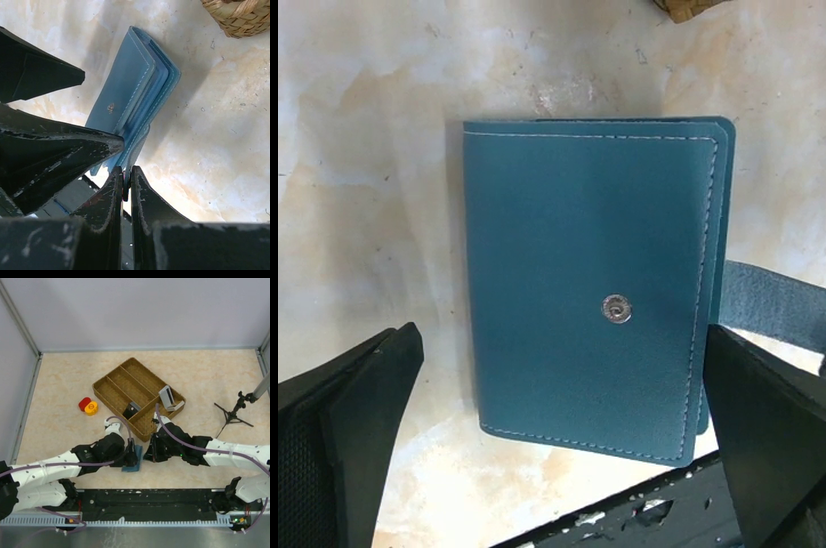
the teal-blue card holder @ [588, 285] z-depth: 14 cm.
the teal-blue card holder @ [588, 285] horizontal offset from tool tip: 1 cm to the right.
